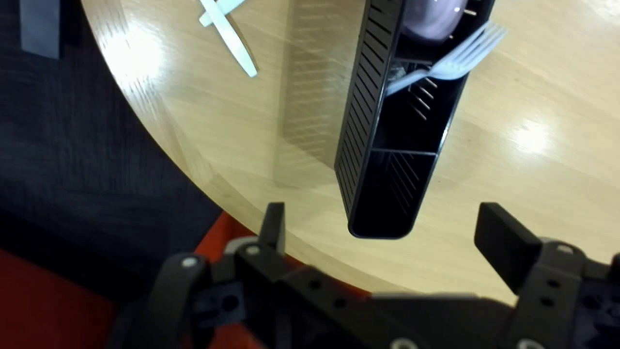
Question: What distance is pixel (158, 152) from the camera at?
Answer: The z-distance from the camera to pixel (158, 152) is 96.0 centimeters.

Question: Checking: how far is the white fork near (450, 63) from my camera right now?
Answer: The white fork near (450, 63) is at a depth of 26.6 centimeters.

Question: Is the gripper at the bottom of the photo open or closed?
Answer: Open

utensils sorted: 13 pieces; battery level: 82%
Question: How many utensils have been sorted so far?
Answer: 13 pieces have been sorted so far.

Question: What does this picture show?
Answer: A robot gripper is over a light wooden table that holds a black slotted organizer with a white fork in it and some white plastic utensils lying nearby.

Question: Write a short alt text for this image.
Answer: A black slotted utensil tray on a round-edged wooden table, seen from above a gripper.

